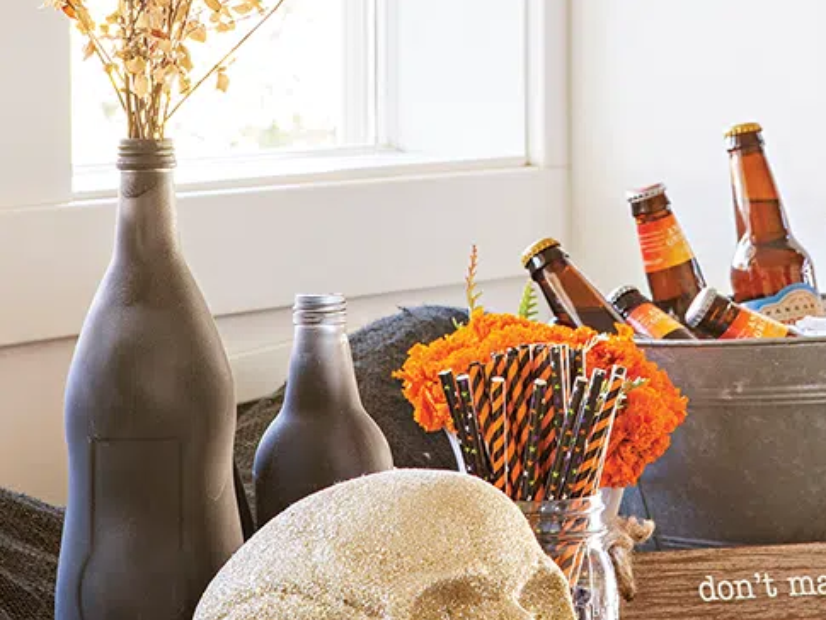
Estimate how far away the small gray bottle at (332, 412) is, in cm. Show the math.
Opposite edges: (301, 295), (301, 501)
Real span: about 10.6 cm
Span in pixels = 501 - 295 = 206 px
Focal length: about 2160 px
Distance from the camera = focal length * real span / span in pixels = 2160 * 10.6 / 206 = 111.1 cm
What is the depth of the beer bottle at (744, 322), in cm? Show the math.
Opposite edges: (700, 291), (795, 337)
Real span: about 7.3 cm
Span in pixels = sqrt((795 - 700)^2 + (337 - 291)^2) = 106 px
Distance from the camera = focal length * real span / span in pixels = 2160 * 7.3 / 106 = 148.8 cm
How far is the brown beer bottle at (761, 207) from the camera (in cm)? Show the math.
Opposite edges: (735, 125), (781, 306)
Real span: about 14.8 cm
Span in pixels = sqrt((781 - 735)^2 + (306 - 125)^2) = 187 px
Distance from the camera = focal length * real span / span in pixels = 2160 * 14.8 / 187 = 171.0 cm
